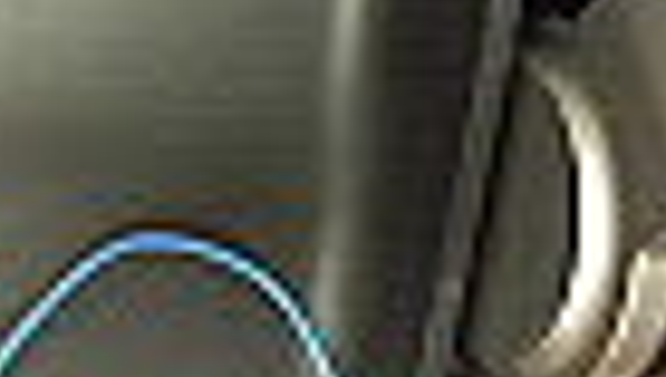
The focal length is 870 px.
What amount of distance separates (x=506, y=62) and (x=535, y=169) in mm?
34

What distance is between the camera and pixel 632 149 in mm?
233

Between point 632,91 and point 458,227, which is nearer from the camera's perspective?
point 632,91

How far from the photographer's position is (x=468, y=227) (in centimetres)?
27.9

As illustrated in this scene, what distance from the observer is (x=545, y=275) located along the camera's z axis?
25.6cm

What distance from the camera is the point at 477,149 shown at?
0.891 feet

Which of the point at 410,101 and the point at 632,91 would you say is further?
the point at 410,101

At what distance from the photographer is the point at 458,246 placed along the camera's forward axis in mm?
281

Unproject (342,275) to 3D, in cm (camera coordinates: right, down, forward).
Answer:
(0.3, 2.9, 30.0)

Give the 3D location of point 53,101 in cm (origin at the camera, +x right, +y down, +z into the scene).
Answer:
(-8.5, -2.6, 26.1)

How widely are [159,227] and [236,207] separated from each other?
2.6cm

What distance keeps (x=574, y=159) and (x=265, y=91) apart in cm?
10.1

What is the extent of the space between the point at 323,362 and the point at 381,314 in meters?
0.03

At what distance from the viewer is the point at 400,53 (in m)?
0.28

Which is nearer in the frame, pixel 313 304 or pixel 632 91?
pixel 632 91

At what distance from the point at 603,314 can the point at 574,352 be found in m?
0.02

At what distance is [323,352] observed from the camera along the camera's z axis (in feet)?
1.00

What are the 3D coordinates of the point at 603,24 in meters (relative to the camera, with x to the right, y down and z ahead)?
(0.078, -0.047, 0.245)

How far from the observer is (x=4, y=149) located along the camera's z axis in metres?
0.26

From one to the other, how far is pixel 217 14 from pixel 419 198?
8.9cm

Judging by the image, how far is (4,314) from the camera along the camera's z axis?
26.4cm
